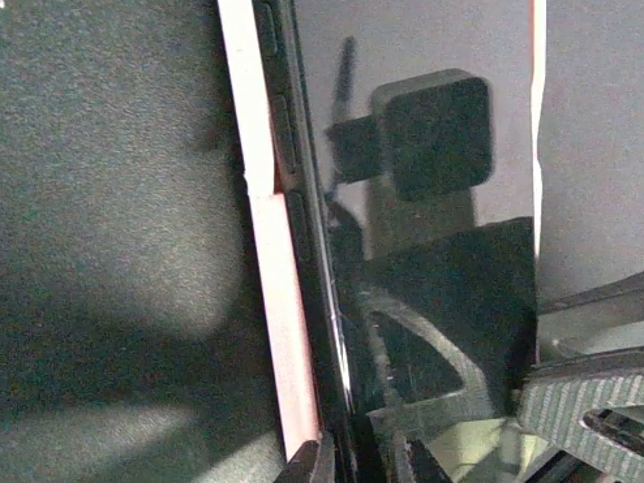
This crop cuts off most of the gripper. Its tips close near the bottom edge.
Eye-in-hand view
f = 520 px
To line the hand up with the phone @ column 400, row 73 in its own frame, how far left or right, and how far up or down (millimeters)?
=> The gripper should go 6 millimeters to the right and 66 millimeters up.
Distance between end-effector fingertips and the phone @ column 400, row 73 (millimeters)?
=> It measures 72 millimeters.
